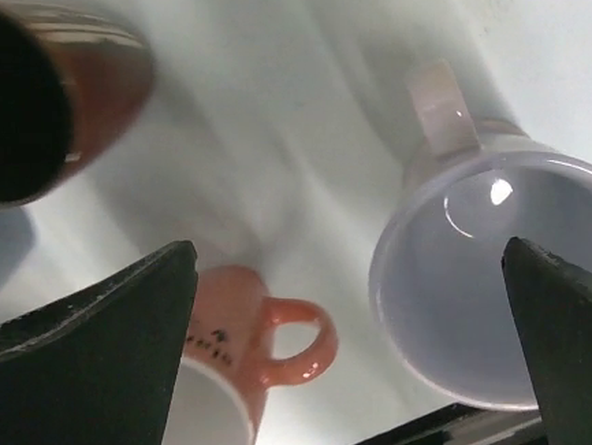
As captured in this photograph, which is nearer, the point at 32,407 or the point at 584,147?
the point at 32,407

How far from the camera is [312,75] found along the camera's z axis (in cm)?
23.5

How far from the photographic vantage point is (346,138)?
0.797ft

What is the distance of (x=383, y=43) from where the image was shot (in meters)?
0.22

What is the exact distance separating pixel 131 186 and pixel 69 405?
0.630 ft

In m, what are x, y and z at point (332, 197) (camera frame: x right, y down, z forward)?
(0.017, -0.012, 0.256)

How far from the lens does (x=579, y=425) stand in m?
0.10

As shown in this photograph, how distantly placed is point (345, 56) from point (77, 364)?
17.5 cm

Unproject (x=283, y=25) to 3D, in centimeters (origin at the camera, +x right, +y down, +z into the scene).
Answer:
(-0.6, -8.5, 22.8)

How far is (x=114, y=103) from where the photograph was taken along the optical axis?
0.20 metres

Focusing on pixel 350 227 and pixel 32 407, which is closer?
pixel 32 407

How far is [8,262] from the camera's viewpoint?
273 mm

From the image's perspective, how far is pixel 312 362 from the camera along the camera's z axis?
210mm

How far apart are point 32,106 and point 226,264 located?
0.370 feet

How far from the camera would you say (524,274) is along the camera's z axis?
0.13 m

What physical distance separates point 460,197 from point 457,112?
10.0cm

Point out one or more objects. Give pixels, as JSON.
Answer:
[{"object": "pale mug", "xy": [457, 284]}]

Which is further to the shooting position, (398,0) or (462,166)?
(398,0)
